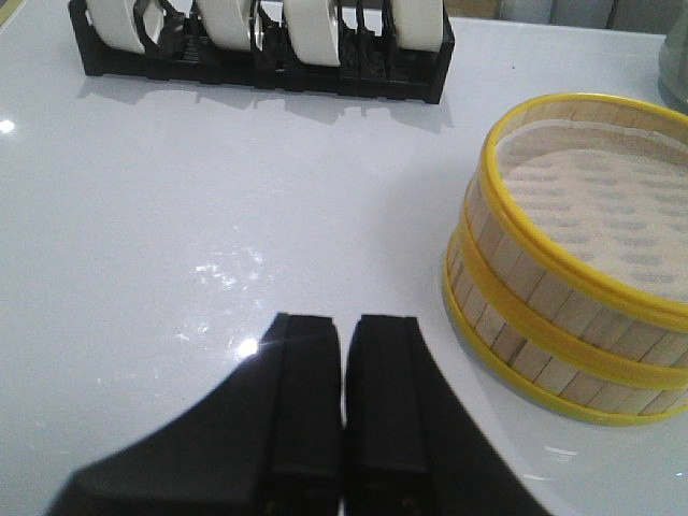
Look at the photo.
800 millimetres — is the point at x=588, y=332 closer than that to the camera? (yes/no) Yes.
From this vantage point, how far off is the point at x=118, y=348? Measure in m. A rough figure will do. About 0.37 metres.
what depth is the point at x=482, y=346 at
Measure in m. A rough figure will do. About 0.39 metres.
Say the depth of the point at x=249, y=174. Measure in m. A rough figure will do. About 0.51 metres.
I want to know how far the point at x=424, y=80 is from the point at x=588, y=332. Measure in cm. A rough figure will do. About 39 centimetres.
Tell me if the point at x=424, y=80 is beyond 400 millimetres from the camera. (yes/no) Yes.
